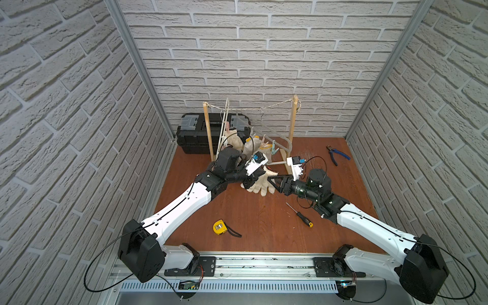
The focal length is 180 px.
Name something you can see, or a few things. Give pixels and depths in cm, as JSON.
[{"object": "yellow tape measure", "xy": [219, 226], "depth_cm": 83.3}, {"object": "blue handled pliers", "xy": [332, 151], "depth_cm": 114.7}]
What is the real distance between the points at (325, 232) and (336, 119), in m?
0.691
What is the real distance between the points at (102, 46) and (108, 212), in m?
0.622
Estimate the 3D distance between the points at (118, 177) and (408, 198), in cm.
122.7
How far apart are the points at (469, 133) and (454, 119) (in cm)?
6.7
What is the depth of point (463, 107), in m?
0.577
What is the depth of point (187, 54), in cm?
86.5
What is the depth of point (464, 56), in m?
0.576
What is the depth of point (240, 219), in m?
0.884
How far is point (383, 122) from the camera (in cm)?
93.7
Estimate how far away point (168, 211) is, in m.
0.461
